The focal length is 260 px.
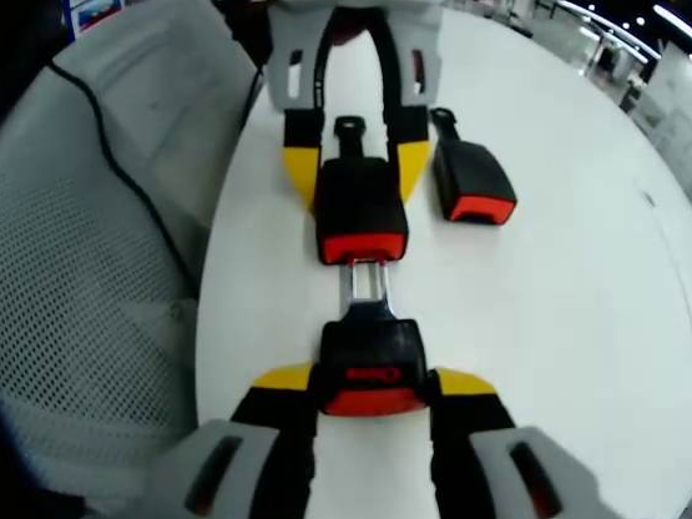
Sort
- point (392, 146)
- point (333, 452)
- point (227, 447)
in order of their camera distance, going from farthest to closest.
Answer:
point (392, 146) > point (333, 452) > point (227, 447)

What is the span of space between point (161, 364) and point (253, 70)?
358mm

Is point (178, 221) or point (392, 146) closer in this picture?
point (392, 146)

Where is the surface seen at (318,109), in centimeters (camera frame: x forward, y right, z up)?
(12.9, -1.6, 8.3)

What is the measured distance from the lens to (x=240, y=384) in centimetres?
12.8

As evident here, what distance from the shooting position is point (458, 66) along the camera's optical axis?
337mm

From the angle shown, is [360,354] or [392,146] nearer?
[360,354]

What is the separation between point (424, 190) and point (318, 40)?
0.13 m

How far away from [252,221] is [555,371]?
236 mm

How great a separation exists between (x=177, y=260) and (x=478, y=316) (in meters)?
0.21

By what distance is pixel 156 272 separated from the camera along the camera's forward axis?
0.14 meters

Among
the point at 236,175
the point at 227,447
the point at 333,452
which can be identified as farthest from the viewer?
the point at 236,175

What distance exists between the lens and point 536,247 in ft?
0.55

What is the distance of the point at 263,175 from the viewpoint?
0.20 meters

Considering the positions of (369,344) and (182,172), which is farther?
(182,172)

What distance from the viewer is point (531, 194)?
19.4 centimetres

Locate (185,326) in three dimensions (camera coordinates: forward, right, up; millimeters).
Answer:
(159, -116, -48)

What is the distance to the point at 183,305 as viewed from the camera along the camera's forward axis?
0.537 feet

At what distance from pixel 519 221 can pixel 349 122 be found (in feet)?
0.56

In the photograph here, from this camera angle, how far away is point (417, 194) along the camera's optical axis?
0.619ft

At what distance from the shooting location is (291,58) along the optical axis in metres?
0.11

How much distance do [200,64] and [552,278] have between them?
14.63 inches

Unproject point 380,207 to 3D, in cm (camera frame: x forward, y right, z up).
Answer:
(14.4, 1.9, 2.9)
